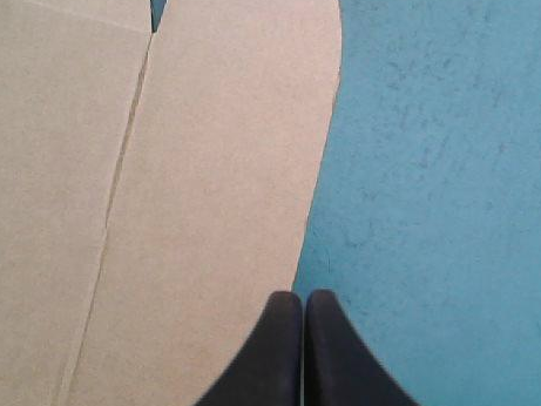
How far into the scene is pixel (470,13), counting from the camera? 31.3 cm
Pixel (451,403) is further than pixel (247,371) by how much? 21.4 cm
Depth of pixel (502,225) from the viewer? 30.8 cm
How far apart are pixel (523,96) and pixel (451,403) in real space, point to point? 16.8 cm
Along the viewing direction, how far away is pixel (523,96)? 31.2 cm
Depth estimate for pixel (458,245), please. 30.7 cm
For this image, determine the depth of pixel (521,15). 31.4 cm
